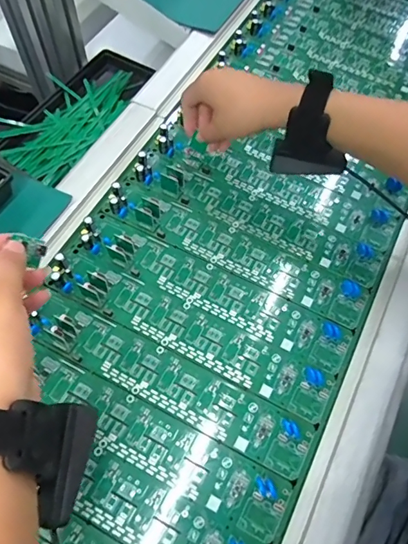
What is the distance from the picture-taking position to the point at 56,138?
24.69 inches

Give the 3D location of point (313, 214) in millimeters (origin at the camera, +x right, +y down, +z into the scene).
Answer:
(119, -63, 472)

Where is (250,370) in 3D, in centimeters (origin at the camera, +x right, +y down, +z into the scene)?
(4.2, 8.8, 38.2)

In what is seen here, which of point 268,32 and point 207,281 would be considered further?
point 268,32

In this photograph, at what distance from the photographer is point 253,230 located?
1.505 feet

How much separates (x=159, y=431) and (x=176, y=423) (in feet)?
0.05

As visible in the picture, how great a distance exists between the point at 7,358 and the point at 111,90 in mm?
555

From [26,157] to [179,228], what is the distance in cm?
28.7

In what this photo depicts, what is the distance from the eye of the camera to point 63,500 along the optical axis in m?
0.26

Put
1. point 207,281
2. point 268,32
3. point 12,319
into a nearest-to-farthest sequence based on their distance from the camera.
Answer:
point 12,319, point 207,281, point 268,32

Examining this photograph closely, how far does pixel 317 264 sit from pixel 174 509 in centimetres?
26.3

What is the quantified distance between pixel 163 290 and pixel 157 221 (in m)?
0.08

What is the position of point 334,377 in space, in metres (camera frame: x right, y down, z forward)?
(0.118, 0.095, 0.382)

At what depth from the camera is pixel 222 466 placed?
1.128ft

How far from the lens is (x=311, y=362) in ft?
1.27

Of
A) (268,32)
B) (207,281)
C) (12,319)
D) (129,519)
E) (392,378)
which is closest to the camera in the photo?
(12,319)

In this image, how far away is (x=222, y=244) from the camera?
446 millimetres

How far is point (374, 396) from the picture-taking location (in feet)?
1.20

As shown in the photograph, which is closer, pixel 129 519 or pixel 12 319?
pixel 12 319

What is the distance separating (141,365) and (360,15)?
0.63 meters

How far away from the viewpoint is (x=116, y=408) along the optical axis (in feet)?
1.20

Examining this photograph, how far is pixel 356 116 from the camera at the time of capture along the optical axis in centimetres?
36.4

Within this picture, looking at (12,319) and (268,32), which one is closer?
(12,319)
